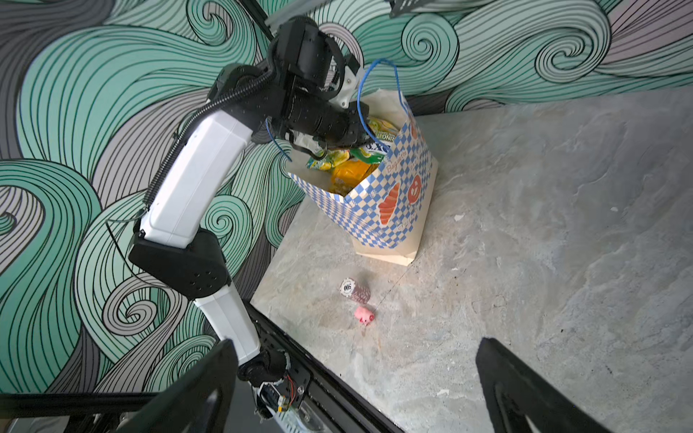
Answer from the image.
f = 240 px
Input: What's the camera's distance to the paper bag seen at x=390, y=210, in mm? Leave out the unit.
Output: 423
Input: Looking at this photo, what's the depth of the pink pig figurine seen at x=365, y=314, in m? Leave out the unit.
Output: 0.531
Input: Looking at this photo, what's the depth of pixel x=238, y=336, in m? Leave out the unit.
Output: 0.451
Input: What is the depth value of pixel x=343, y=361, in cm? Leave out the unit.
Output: 53.7
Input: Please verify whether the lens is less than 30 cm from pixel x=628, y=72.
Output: nope
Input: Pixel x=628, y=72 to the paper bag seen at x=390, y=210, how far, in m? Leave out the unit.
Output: 0.533
